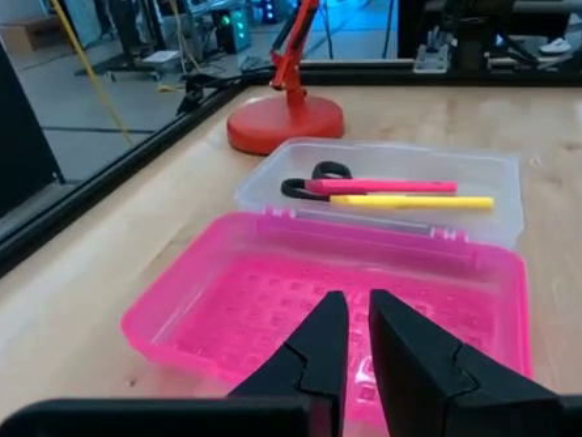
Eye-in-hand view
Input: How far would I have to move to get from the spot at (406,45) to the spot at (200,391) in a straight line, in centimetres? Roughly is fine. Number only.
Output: 102
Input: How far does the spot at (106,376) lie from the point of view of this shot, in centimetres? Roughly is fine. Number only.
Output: 27
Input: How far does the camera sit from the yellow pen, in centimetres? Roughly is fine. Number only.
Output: 37
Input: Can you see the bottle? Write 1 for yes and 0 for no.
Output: 0
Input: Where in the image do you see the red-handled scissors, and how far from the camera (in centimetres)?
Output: no red-handled scissors in view
